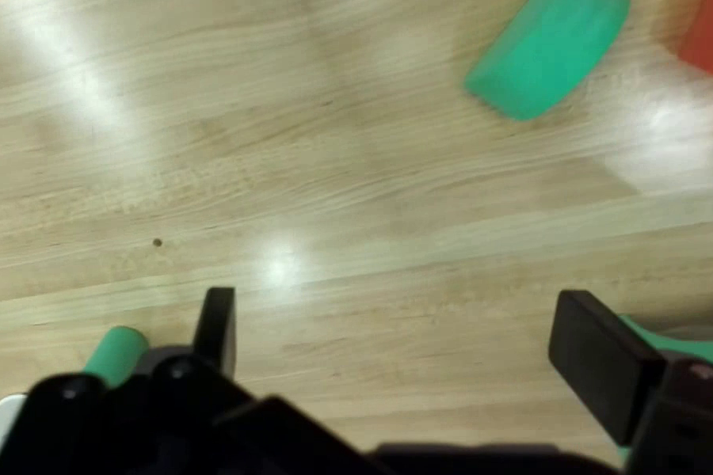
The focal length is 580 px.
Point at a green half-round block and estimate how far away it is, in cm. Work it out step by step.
Pixel: (547, 51)
Edge pixels: (515, 16), (587, 74)
Size in pixels = sqrt((587 - 515)^2 + (74 - 16)^2) = 92 px
True size: about 4.5 cm
Depth = focal length * true size / size in pixels = 580 * 4.5 / 92 = 28.4 cm
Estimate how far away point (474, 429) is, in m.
0.463
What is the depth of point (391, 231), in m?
0.392
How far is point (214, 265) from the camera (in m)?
0.427
